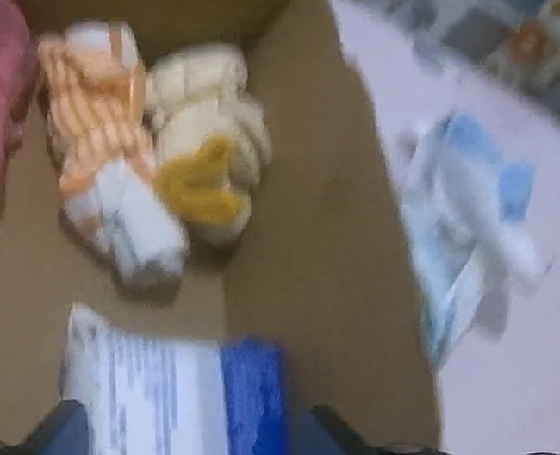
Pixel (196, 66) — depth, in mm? roughly 301 mm
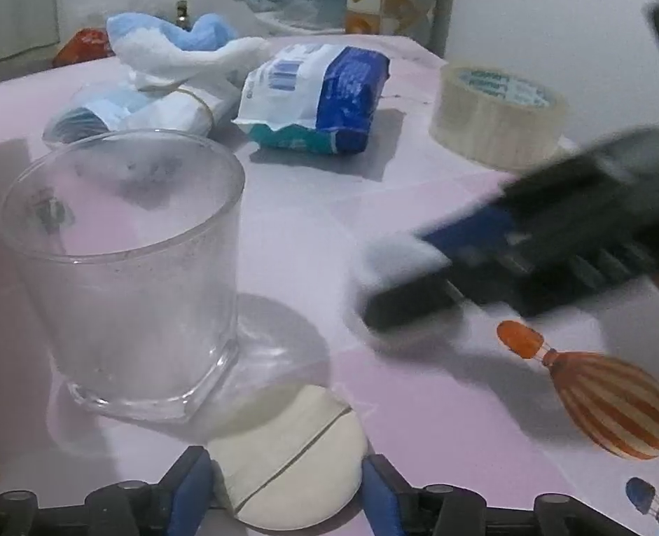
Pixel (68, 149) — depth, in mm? roughly 153 mm
